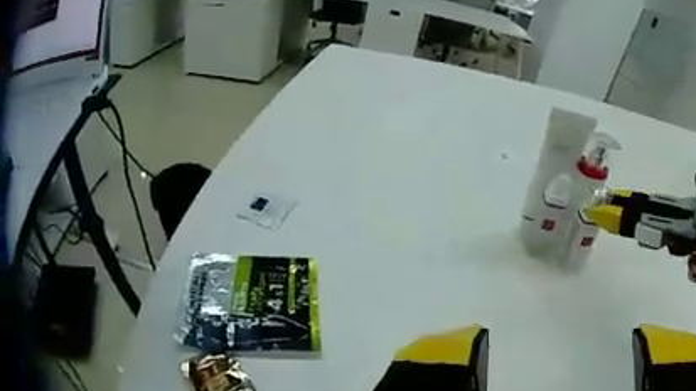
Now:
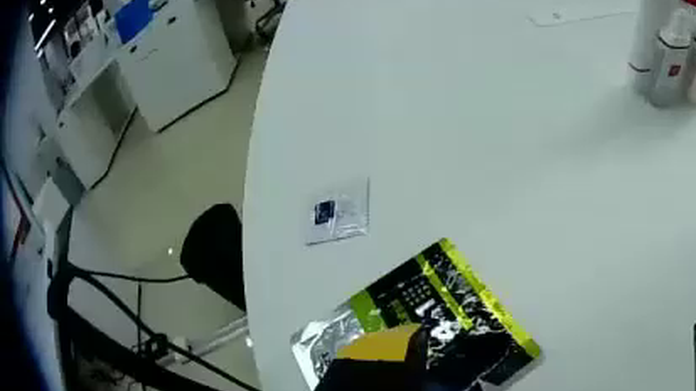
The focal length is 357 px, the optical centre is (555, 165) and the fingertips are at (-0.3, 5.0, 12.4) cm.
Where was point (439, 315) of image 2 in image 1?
[279, 295]
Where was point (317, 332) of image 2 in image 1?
[212, 259]
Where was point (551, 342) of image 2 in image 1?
[333, 354]
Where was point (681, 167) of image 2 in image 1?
[513, 304]
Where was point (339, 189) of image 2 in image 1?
[275, 197]
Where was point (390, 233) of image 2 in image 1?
[287, 241]
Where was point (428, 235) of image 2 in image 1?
[307, 252]
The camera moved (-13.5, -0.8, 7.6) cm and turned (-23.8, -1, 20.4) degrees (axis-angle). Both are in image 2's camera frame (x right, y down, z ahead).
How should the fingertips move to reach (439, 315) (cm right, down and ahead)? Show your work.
Match in image 1: (279, 295)
Lens distortion: too large to triangulate
Depth ≈ 22.0 cm
Right of the camera ≈ -7.9 cm
Down from the camera ≈ 10.3 cm
From the fingertips = (right, down, depth) − fingertips = (-7.9, 10.3, 22.0) − (-0.3, 5.0, 12.4) = (-7.6, 5.3, 9.6) cm
Between the fingers? no
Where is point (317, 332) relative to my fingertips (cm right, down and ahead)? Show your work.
Match in image 1: (212, 259)
Lens distortion: too large to triangulate
Depth ≈ 19.7 cm
Right of the camera ≈ -17.5 cm
Down from the camera ≈ 12.3 cm
From the fingertips = (right, down, depth) − fingertips = (-17.5, 12.3, 19.7) − (-0.3, 5.0, 12.4) = (-17.2, 7.3, 7.3) cm
Between the fingers? no
